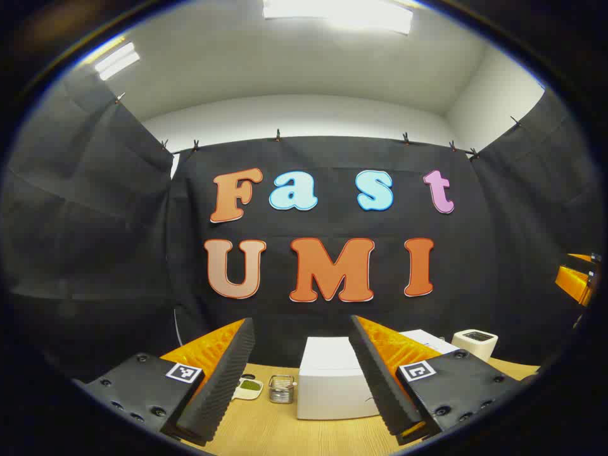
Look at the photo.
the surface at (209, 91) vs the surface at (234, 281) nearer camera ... the surface at (234, 281)
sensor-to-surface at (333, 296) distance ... 2.6 ft
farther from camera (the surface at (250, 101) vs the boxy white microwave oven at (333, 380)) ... the surface at (250, 101)
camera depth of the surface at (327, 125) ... 6.4 ft
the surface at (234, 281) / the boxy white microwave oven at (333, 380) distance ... 2.1 ft
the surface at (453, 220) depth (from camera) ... 2.8 ft
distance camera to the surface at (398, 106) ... 6.6 ft
